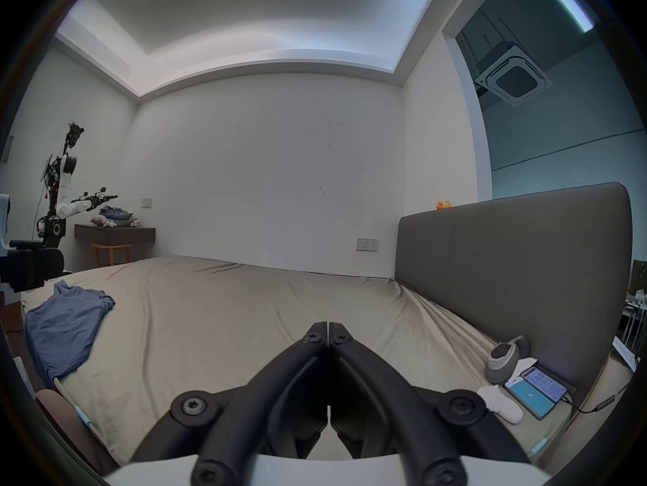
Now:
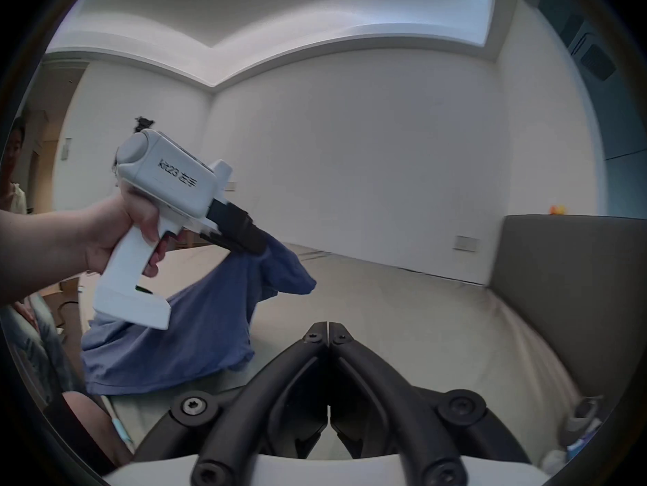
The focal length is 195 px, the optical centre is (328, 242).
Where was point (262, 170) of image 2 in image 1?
[178, 185]
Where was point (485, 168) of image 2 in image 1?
[384, 178]
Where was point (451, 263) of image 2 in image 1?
[357, 263]
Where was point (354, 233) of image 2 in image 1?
[265, 243]
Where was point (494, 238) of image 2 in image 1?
[395, 237]
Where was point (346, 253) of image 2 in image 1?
[258, 263]
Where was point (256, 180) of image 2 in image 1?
[171, 195]
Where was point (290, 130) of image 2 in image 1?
[207, 146]
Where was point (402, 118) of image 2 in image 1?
[310, 137]
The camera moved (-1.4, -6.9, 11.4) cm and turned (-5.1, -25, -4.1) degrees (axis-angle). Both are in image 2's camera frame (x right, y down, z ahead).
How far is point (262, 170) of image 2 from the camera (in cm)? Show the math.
Same point in image 1: (178, 185)
Lens distortion: too large to triangulate
Depth ≈ 160.6 cm
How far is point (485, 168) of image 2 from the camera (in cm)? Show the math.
Same point in image 1: (384, 178)
Lens distortion: too large to triangulate
Depth ≈ 103.3 cm
